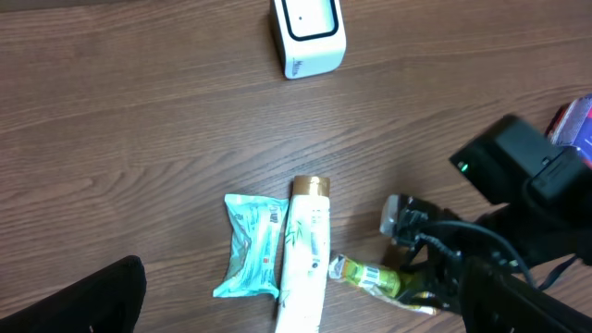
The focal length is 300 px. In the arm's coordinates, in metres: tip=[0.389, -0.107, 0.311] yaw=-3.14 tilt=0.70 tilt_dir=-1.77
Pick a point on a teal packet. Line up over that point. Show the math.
Teal packet: at (257, 214)
Spot straight below the gripper: (258, 245)
Gap right in the image ≈ -0.002 m
Gap up in the image ≈ 0.038 m
Image right, in the arm's axes = (cos(yaw), sin(yaw)) = (cos(-3.14), sin(-3.14)) = (-1.000, -0.002)
Image up, in the arm's axes = (-sin(yaw), cos(yaw)) = (0.002, -1.000)
Move = gap right × image right + gap up × image up = -0.002 × (-1.000, -0.002) + 0.038 × (0.002, -1.000) = (0.002, -0.038) m
Goal = tip + move = (0.389, -0.107) + (0.002, -0.038) = (0.391, -0.145) m
Distance to move = √(0.002² + (-0.038)²) = 0.038 m
Lined up to begin with (within 0.02 m)? 0.038 ≥ 0.02, so no
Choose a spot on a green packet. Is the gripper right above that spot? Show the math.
Green packet: at (383, 282)
Spot straight below the gripper: (258, 245)
Gap right in the image ≈ 0.149 m
Gap up in the image ≈ -0.041 m
Image right, in the arm's axes = (cos(yaw), sin(yaw)) = (cos(-3.14), sin(-3.14)) = (-1.000, -0.002)
Image up, in the arm's axes = (-sin(yaw), cos(yaw)) = (0.002, -1.000)
Move = gap right × image right + gap up × image up = 0.149 × (-1.000, -0.002) + (-0.041) × (0.002, -1.000) = (-0.149, 0.041) m
Goal = tip + move = (0.389, -0.107) + (-0.149, 0.041) = (0.240, -0.066) m
Distance to move = √((-0.149)² + 0.041²) = 0.155 m
Lined up (within 0.02 m)? 0.155 ≥ 0.02, so no
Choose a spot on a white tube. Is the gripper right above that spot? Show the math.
White tube: at (307, 249)
Spot straight below the gripper: (258, 245)
Gap right in the image ≈ 0.059 m
Gap up in the image ≈ -0.004 m
Image right, in the arm's axes = (cos(yaw), sin(yaw)) = (cos(-3.14), sin(-3.14)) = (-1.000, -0.002)
Image up, in the arm's axes = (-sin(yaw), cos(yaw)) = (0.002, -1.000)
Move = gap right × image right + gap up × image up = 0.059 × (-1.000, -0.002) + (-0.004) × (0.002, -1.000) = (-0.059, 0.004) m
Goal = tip + move = (0.389, -0.107) + (-0.059, 0.004) = (0.330, -0.103) m
Distance to move = √((-0.059)² + 0.004²) = 0.059 m
Lined up (within 0.02 m)? 0.059 ≥ 0.02, so no
